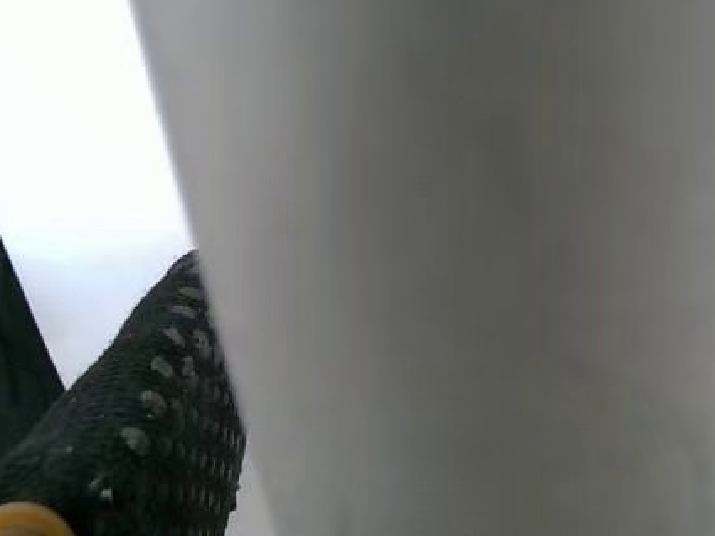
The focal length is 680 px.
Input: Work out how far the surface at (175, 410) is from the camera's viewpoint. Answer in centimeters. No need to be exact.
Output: 7 centimeters
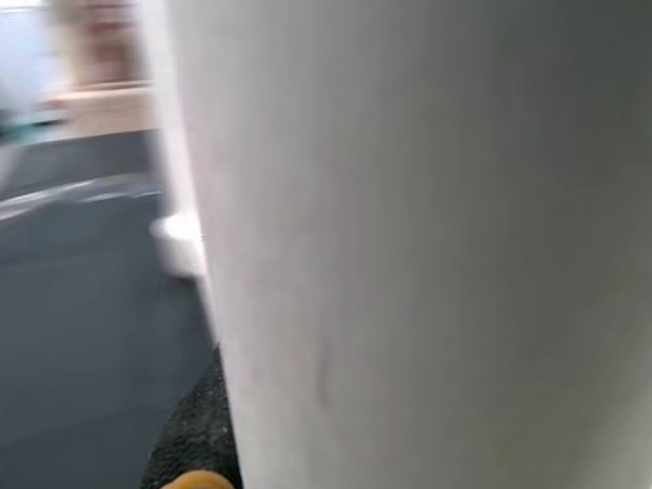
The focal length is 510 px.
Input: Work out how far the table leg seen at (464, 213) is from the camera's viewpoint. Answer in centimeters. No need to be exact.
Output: 4 centimeters
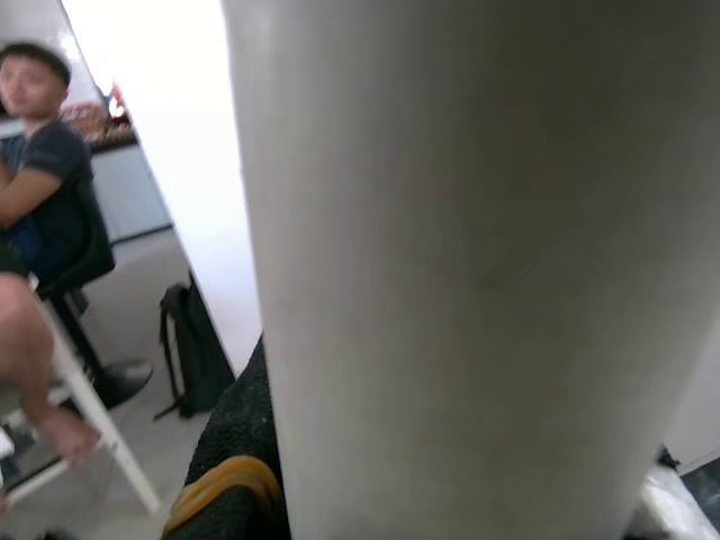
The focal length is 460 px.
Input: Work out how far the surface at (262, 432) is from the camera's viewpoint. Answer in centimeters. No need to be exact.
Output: 7 centimeters
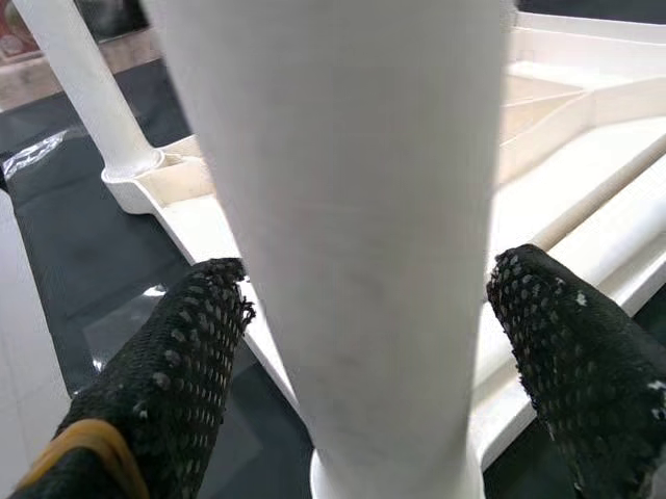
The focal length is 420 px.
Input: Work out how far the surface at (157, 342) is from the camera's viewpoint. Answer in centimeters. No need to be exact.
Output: 7 centimeters
